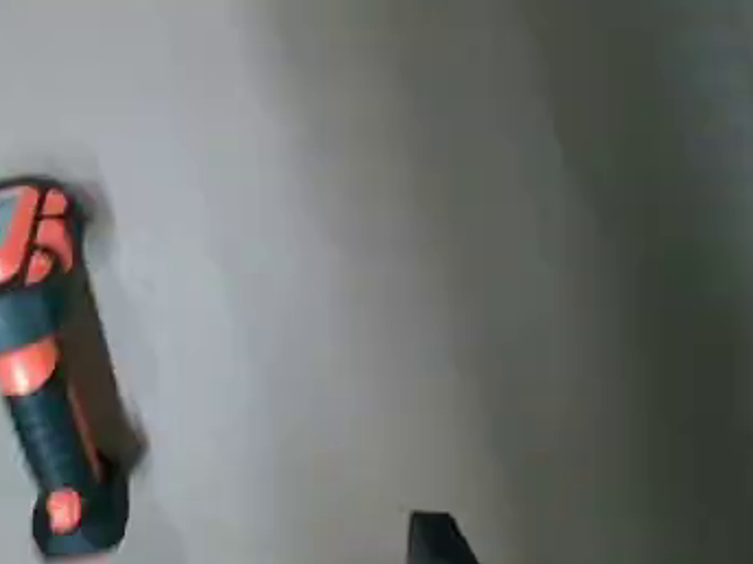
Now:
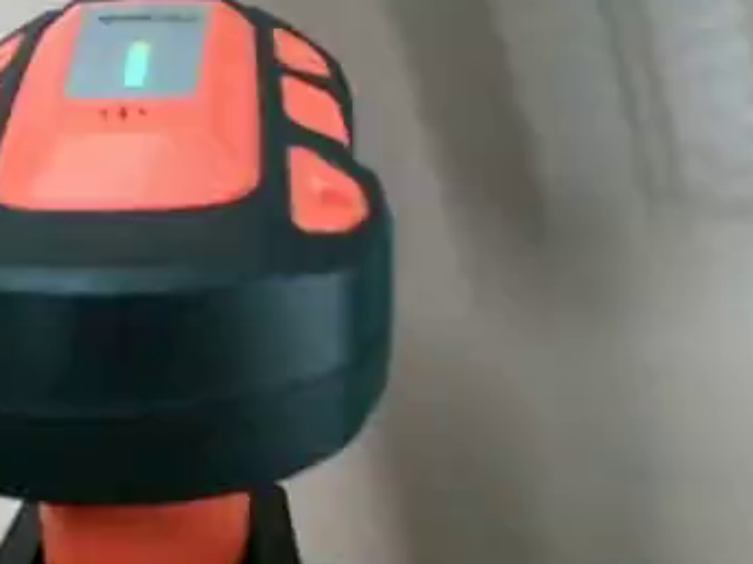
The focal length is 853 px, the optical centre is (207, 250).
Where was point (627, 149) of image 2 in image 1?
out of view
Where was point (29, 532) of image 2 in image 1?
on the gripper
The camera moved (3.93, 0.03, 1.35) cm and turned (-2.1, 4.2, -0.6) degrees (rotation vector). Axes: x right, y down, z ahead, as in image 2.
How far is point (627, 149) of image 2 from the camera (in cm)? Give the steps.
Match in image 1: out of view, so can't triangulate
Depth ≈ 45.8 cm
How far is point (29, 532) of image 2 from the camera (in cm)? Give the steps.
Match in image 1: it moves with the camera, so can't triangulate
Depth ≈ 12.8 cm
